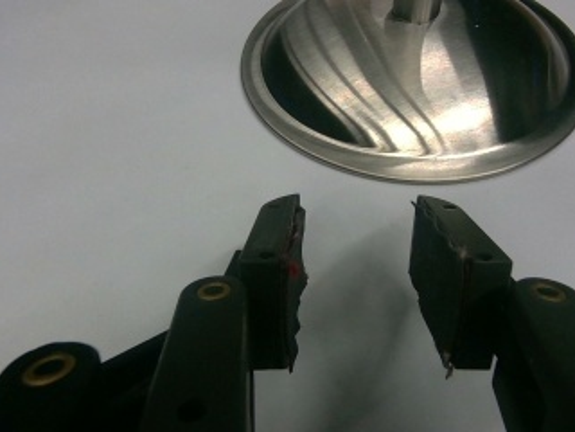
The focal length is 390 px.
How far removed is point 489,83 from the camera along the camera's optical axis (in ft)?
0.480

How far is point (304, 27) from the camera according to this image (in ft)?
0.586

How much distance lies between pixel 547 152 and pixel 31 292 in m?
0.177

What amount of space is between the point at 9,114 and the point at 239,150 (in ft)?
0.349

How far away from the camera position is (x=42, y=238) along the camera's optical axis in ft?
0.452

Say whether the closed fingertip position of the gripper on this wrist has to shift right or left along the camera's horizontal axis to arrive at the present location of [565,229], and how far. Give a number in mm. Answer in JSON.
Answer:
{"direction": "right", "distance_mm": 67}

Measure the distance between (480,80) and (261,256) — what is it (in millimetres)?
127

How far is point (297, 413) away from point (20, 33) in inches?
9.17

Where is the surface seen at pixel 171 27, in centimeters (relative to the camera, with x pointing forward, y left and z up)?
(20.2, 5.8, 9.5)

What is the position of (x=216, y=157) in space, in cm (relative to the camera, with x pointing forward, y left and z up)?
(14.9, 2.6, 2.2)

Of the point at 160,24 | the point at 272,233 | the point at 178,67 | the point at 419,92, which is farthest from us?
the point at 160,24

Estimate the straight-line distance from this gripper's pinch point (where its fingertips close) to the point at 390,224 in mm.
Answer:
19

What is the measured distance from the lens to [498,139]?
0.133m

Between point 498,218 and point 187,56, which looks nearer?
point 498,218

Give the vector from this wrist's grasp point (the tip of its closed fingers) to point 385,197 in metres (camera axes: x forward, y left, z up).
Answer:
(0.019, -0.013, 0.009)

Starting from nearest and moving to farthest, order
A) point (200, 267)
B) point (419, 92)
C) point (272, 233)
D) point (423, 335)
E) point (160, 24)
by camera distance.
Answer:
1. point (272, 233)
2. point (423, 335)
3. point (200, 267)
4. point (419, 92)
5. point (160, 24)

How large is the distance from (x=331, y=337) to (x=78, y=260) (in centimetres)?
8.5

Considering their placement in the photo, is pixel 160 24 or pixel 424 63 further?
pixel 160 24

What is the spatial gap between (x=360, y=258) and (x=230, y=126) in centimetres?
7.6

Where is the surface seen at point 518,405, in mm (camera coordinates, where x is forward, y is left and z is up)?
(56, -35, -29)

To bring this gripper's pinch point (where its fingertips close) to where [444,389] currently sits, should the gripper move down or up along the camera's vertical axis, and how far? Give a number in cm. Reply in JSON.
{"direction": "down", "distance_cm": 4.2}

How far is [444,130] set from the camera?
13.7 centimetres

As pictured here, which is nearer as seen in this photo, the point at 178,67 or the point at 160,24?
the point at 178,67

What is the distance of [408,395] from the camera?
95mm

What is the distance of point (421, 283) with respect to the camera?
0.087 metres

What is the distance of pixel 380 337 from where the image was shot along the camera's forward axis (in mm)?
104

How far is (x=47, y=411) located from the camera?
0.161 feet
